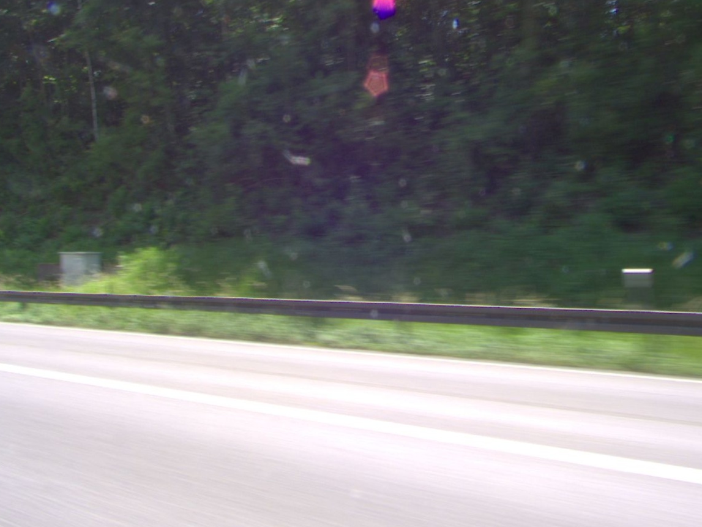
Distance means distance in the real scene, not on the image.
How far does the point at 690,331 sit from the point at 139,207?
22092 mm

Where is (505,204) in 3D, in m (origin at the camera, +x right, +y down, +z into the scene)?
(4.13, -1.50, 16.01)

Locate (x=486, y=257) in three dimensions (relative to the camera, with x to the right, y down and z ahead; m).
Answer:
(3.07, -0.14, 13.53)

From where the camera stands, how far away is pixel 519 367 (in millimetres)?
8374

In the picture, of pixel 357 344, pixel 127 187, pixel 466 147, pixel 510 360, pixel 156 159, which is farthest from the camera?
pixel 127 187

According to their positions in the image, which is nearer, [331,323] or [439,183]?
[331,323]

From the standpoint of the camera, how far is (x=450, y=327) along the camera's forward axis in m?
10.8

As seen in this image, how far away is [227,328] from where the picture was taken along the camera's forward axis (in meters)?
12.1

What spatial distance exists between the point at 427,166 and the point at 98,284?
10657 millimetres

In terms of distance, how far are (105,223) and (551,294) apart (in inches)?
812

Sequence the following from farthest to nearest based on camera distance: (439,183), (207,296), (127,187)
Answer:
(127,187) → (439,183) → (207,296)

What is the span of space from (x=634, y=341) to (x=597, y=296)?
2841 mm

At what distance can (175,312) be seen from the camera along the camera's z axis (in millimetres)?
13166

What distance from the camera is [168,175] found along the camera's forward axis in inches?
1028

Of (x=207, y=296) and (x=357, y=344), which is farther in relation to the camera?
(x=207, y=296)

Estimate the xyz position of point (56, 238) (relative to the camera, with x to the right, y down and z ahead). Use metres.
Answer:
(-12.89, -1.08, 26.35)

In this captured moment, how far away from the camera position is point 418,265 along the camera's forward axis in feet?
46.9

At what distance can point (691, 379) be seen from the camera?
7520 millimetres

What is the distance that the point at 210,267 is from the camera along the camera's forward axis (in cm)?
1701

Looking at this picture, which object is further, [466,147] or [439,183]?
[439,183]

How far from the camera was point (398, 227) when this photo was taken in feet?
53.4

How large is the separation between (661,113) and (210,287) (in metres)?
12.7

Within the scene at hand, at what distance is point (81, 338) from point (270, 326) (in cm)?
380
